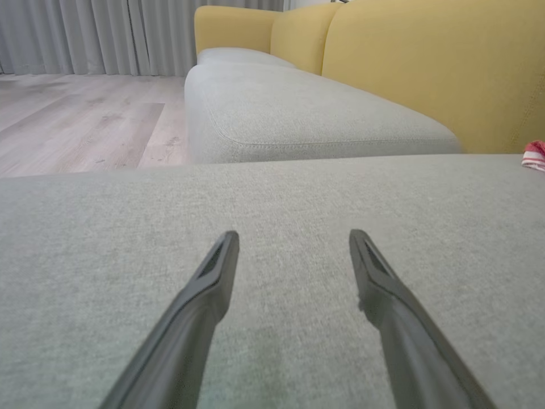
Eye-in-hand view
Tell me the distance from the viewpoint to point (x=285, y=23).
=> Looks like 195.4 cm.
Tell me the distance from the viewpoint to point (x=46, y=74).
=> Looks like 282.3 cm.
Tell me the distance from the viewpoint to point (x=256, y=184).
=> Looks like 22.7 cm.
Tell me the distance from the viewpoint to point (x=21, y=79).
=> Looks like 255.8 cm.
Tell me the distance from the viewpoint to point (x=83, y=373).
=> Looks like 9.3 cm.
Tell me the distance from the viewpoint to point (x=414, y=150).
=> Looks like 53.5 cm.
